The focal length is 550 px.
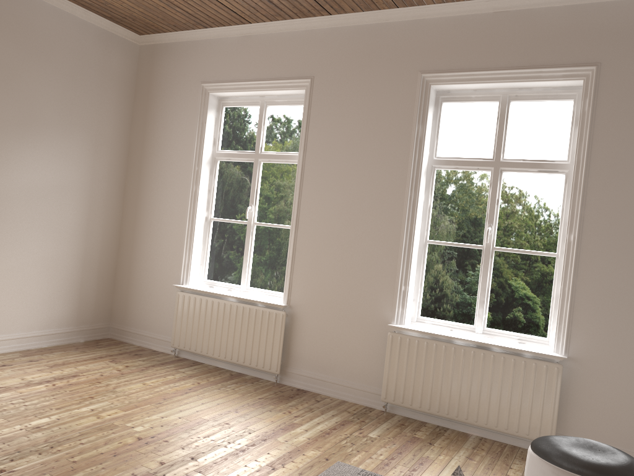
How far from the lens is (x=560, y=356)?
11.8 feet

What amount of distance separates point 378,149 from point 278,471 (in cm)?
250

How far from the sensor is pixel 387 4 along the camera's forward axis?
13.7ft

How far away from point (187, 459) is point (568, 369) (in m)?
2.48

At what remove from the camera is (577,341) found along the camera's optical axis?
3.62 metres

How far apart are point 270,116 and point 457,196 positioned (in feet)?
6.29

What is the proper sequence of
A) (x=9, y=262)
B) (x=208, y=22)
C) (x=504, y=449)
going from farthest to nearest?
(x=208, y=22) > (x=9, y=262) > (x=504, y=449)

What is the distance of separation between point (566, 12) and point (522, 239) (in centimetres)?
158

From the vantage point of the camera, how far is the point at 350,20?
14.7 feet

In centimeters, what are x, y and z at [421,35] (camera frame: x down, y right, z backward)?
(-155, 80, -422)

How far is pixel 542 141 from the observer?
3.97 metres

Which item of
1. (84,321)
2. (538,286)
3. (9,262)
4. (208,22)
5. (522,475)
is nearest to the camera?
(522,475)

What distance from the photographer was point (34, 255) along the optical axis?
4854 millimetres

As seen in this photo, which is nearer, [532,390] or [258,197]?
[532,390]

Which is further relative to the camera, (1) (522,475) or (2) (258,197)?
(2) (258,197)

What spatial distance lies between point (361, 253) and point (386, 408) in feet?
3.95

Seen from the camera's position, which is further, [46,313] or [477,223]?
[46,313]

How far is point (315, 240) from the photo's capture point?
15.0 ft

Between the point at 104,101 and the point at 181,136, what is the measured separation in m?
0.82

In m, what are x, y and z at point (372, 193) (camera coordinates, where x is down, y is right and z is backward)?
(-0.35, 0.44, -4.35)

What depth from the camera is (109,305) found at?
564 cm

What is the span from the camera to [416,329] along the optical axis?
4077 mm

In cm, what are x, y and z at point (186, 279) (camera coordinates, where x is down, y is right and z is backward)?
(39, -125, -525)
